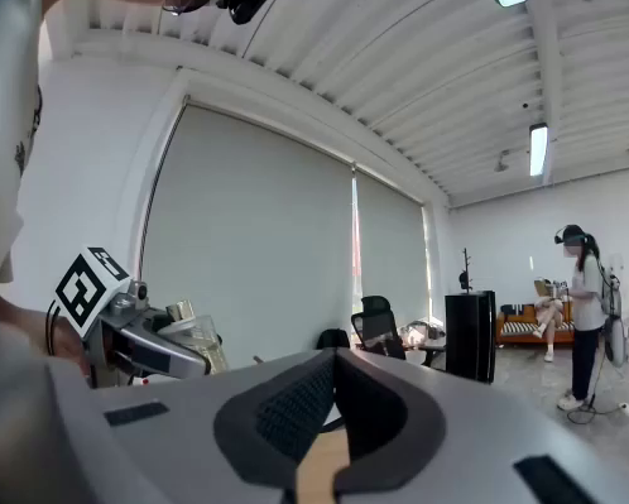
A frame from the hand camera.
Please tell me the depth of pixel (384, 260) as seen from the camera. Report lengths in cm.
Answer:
227 centimetres.
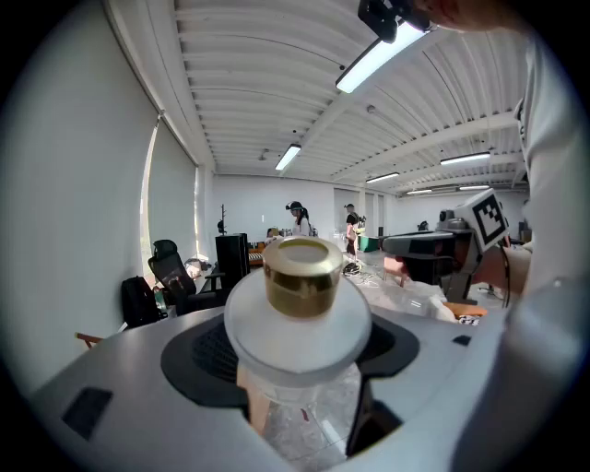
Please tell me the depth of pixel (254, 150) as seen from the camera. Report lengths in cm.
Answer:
300 centimetres.
